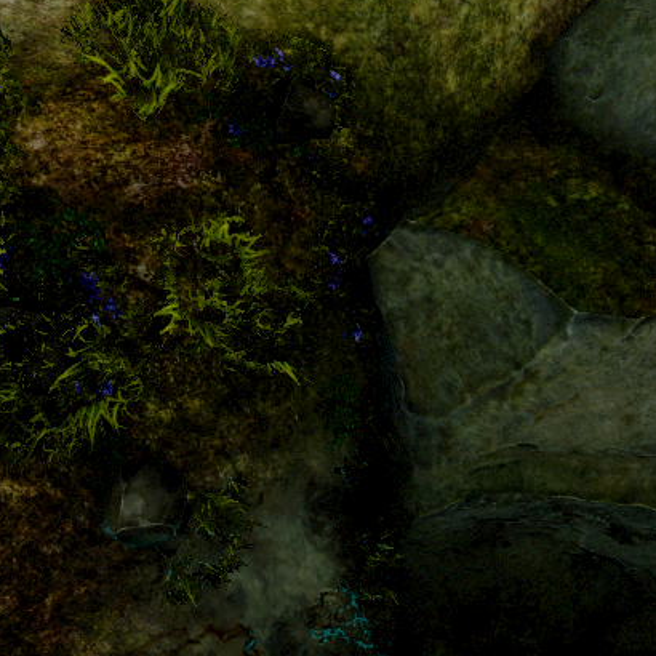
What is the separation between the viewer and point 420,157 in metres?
5.42

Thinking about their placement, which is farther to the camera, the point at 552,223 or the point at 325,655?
the point at 325,655

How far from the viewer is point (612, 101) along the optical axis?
4659mm

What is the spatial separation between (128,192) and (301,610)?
4482 mm

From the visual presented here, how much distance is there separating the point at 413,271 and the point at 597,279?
163 centimetres

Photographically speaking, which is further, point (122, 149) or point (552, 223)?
point (552, 223)

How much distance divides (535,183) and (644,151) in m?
1.06

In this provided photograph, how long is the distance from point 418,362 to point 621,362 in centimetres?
188

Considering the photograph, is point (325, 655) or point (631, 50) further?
point (325, 655)

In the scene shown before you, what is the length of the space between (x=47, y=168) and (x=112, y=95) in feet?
2.64

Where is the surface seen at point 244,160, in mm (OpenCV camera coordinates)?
(-729, -1497, 4495)

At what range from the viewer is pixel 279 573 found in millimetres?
5328

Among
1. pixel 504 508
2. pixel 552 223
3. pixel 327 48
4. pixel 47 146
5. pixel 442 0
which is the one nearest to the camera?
pixel 47 146

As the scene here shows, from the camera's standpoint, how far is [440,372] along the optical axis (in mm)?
5098

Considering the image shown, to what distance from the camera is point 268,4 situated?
15.6 ft

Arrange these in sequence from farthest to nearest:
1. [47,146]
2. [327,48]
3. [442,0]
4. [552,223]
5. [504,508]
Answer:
1. [504,508]
2. [442,0]
3. [327,48]
4. [552,223]
5. [47,146]

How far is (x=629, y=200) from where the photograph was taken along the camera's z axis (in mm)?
4472

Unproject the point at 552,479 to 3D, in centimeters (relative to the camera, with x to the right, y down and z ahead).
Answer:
(229, 151, 517)

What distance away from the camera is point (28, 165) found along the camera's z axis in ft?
12.4

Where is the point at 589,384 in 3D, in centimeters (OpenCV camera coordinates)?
(229, 48, 434)

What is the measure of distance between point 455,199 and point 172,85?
2576 millimetres

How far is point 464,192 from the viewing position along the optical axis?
4628 millimetres

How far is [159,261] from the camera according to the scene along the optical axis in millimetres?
4124
